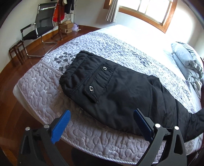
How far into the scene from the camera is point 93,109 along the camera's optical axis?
0.16 meters

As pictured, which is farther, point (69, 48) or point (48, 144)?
point (69, 48)

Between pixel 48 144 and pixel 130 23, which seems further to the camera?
pixel 130 23

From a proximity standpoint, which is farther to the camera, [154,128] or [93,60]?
[93,60]

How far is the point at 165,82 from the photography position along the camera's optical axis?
0.39 metres

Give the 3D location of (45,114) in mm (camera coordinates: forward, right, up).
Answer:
(173, -166, -79)

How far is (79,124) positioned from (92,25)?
8.068ft

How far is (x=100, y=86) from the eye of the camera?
187 millimetres

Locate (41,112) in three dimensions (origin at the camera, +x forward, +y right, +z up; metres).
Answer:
(0.173, -0.184, -0.074)

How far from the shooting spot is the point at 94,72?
0.651 feet

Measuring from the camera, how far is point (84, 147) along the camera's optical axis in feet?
0.51

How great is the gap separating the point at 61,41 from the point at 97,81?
5.798 ft

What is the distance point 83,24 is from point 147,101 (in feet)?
8.66

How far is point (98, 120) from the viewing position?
0.534 ft

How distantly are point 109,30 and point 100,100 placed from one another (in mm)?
929

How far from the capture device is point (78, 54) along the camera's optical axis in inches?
9.67

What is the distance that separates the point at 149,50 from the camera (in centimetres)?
67.7
